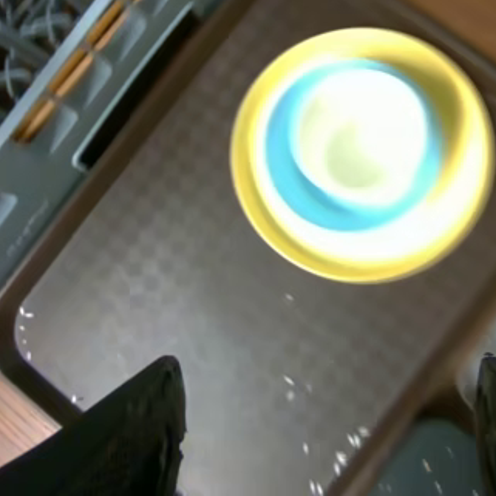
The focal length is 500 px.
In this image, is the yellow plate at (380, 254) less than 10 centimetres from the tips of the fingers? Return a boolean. False
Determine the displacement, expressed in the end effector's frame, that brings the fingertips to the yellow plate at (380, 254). Right by 4.1 centimetres, then down by 10.9 centimetres, then forward by 25.4 centimetres
